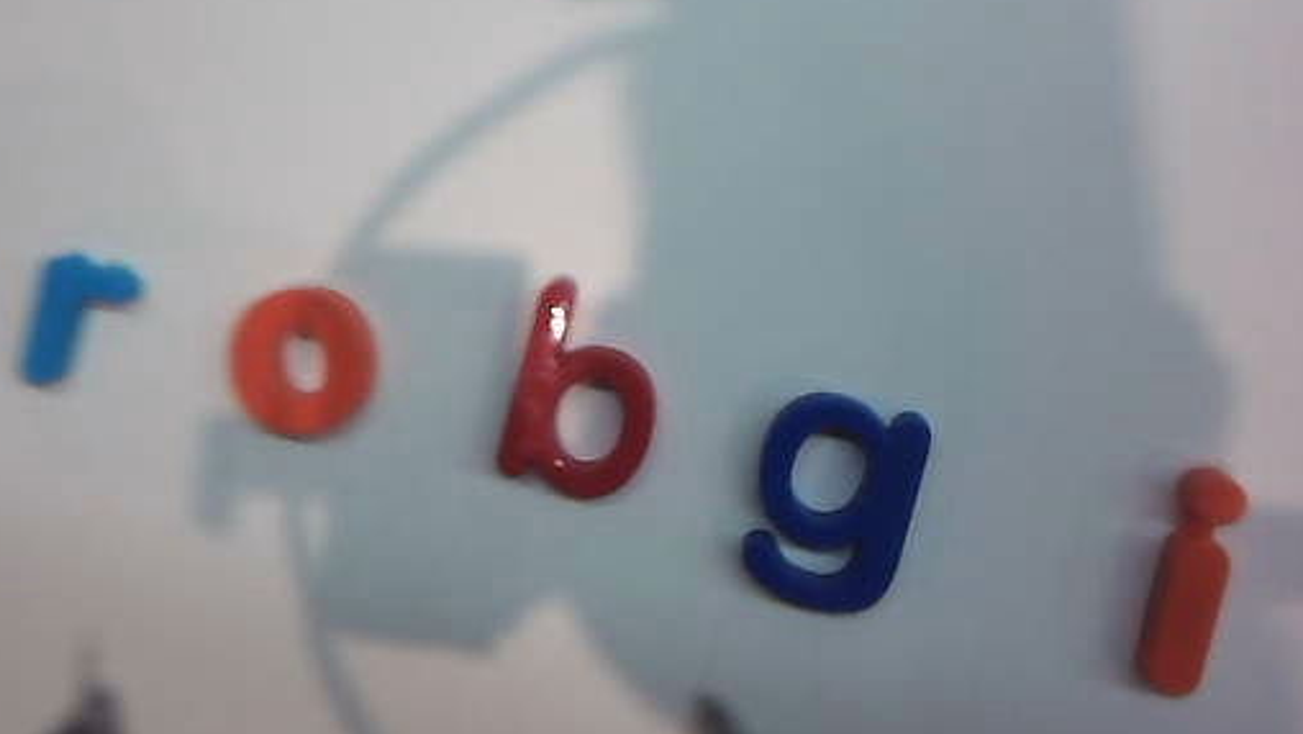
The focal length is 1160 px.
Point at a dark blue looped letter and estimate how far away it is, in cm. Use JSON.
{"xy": [870, 524], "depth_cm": 17.4}
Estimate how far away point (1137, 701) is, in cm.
17.2
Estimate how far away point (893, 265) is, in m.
0.176
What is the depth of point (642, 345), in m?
0.184
